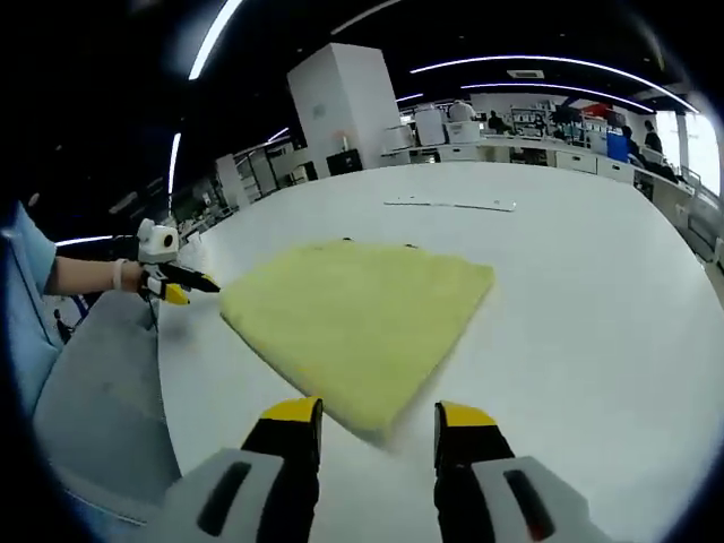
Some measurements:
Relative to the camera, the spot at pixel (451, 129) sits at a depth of 1.83 m.
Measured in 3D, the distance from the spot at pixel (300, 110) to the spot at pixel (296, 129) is 0.38 m.
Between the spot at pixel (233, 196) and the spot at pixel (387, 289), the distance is 6.65 m.
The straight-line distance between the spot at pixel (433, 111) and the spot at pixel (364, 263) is 2.37 m.
